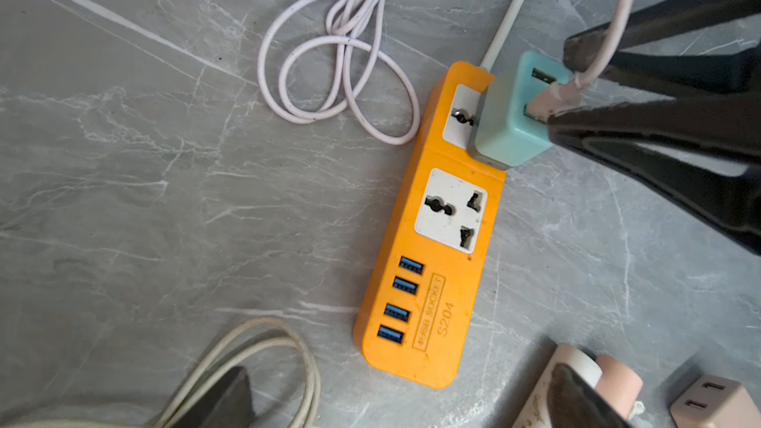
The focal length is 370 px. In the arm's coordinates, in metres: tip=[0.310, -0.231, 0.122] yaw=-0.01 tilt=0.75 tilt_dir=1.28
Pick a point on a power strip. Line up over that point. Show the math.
Power strip: pixel (415, 313)
Spot straight below the gripper: (358, 335)
Error right in the picture: about 0.026 m
Error up in the picture: about 0.008 m
Picture right, in the arm's axes = (cos(yaw), sin(yaw)) = (cos(-0.01), sin(-0.01)) = (1.000, -0.010)
Picture up, in the arm's axes = (-sin(yaw), cos(yaw)) = (0.010, 1.000)
Move = error right * picture right + error up * picture up = 0.026 * (1.000, -0.010) + 0.008 * (0.010, 1.000) = (0.026, 0.008) m
Goal = tip + move = (0.310, -0.231) + (0.026, 0.008) = (0.336, -0.223) m
Distance to move = sqrt(0.026^2 + 0.008^2) = 0.027 m
Already lined up (within 0.02 m)? 0.027 >= 0.02, so no
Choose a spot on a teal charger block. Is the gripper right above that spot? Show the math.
Teal charger block: pixel (509, 138)
Spot straight below the gripper: (358, 335)
Error right in the picture: about 0.062 m
Error up in the picture: about 0.083 m
Picture right, in the arm's axes = (cos(yaw), sin(yaw)) = (cos(-0.01), sin(-0.01)) = (1.000, -0.010)
Picture up, in the arm's axes = (-sin(yaw), cos(yaw)) = (0.010, 1.000)
Move = error right * picture right + error up * picture up = 0.062 * (1.000, -0.010) + 0.083 * (0.010, 1.000) = (0.063, 0.082) m
Goal = tip + move = (0.310, -0.231) + (0.063, 0.082) = (0.373, -0.149) m
Distance to move = sqrt(0.063^2 + 0.082^2) = 0.103 m
Lined up (within 0.02 m)? 0.103 >= 0.02, so no
